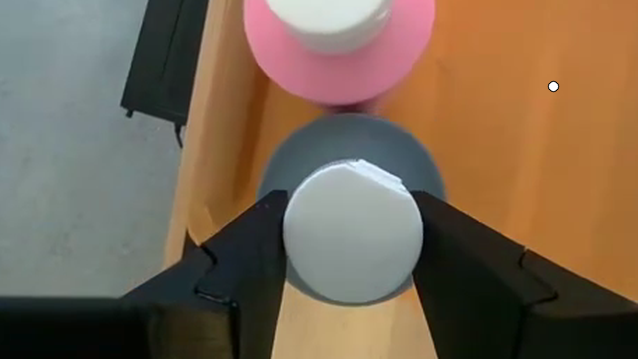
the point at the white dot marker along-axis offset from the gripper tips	12.8 cm
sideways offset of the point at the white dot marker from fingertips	right: 11.7 cm
